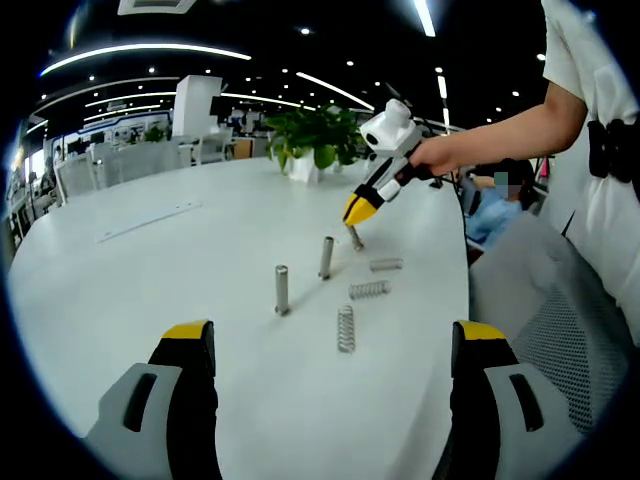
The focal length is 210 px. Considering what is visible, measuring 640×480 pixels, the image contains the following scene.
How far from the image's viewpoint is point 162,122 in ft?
12.72

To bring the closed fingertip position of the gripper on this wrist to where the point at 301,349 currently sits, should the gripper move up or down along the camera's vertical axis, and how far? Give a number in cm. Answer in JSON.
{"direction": "down", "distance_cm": 4.9}

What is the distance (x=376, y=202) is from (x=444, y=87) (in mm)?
5259

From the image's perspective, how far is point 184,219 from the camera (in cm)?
36.9

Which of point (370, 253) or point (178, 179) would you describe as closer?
point (370, 253)

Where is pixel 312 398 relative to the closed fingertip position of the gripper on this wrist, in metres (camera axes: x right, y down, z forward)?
(-0.016, 0.073, 0.015)

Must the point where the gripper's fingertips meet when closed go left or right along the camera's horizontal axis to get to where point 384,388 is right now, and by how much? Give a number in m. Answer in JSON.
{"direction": "right", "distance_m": 0.045}

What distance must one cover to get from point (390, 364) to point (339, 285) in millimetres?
125

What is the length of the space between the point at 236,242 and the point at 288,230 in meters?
0.10

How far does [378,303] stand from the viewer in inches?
9.58

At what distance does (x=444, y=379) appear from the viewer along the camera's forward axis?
145 millimetres

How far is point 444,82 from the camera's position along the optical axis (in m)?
3.22

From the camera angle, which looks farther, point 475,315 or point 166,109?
point 166,109

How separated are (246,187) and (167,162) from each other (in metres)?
0.62

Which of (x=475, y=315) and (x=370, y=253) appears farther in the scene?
(x=370, y=253)

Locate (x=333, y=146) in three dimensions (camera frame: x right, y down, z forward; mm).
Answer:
(19, -296, 677)

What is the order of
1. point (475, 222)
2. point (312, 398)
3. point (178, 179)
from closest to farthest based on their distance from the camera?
point (312, 398) < point (178, 179) < point (475, 222)

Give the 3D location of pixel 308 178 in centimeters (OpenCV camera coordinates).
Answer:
(-7.0, -19.9, 74.3)

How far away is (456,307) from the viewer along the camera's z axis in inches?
9.55

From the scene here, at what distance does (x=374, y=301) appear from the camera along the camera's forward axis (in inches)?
9.69

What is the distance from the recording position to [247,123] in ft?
17.42

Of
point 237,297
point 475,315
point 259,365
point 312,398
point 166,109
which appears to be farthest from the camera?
point 166,109

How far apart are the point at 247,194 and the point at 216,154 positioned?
287.3 cm

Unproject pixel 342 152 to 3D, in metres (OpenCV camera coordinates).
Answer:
(0.053, -0.296, 0.732)

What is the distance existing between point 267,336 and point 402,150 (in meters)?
0.29

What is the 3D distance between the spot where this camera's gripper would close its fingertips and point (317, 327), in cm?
9.4

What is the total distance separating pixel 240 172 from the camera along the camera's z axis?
808mm
